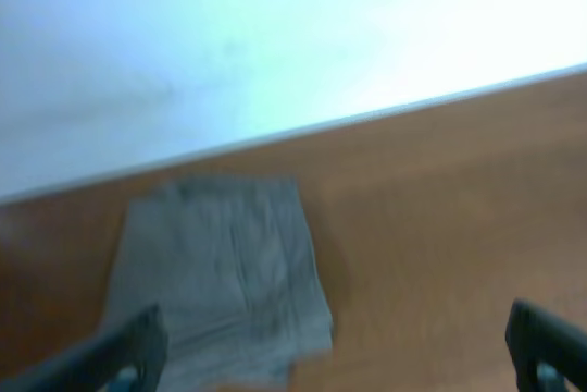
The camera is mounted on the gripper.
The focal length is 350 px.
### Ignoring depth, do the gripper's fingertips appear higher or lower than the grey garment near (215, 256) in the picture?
In the picture, the gripper's fingertips appear lower than the grey garment near (215, 256).

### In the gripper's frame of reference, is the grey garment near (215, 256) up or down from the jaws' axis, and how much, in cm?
Move the gripper 19.7cm down.

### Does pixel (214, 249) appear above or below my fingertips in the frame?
In the frame, pixel (214, 249) is above the fingertips.

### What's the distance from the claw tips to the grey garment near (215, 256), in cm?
Estimated at 39.5cm.

